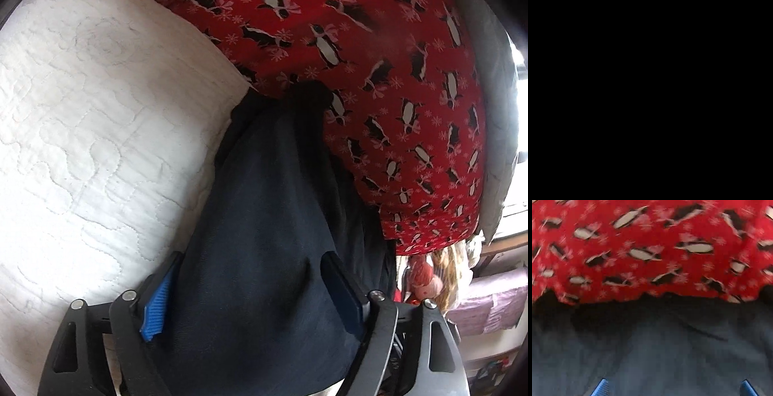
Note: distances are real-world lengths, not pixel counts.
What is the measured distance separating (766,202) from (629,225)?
0.685 feet

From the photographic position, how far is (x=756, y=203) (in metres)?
0.192

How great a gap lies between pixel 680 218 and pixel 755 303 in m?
0.162

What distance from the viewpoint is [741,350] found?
15.8 centimetres

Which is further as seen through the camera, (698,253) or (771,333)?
(698,253)

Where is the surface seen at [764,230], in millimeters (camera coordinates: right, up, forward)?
(163, 112, 212)

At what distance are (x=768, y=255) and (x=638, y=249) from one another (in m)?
0.212

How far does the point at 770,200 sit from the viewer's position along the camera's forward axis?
0.181 meters

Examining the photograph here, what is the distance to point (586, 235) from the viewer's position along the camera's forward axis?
0.270m

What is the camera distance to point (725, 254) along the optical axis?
10.00 inches

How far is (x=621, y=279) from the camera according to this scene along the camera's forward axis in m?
0.309

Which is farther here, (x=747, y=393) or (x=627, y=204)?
(x=627, y=204)

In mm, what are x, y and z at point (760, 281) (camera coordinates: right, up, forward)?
(184, 35, 260)

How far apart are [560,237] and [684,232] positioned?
218 mm

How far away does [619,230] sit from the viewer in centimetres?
26.0

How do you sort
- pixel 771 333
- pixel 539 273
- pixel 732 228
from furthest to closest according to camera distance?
pixel 539 273 → pixel 732 228 → pixel 771 333

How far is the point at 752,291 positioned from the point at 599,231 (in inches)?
11.01

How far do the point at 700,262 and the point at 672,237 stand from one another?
61 mm

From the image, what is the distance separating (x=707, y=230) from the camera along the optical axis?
23.9 cm

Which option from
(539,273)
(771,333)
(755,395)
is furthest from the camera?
(539,273)

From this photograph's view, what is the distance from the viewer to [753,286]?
0.268 m

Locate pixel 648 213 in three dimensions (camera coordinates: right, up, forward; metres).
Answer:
(-0.009, 0.128, 0.239)
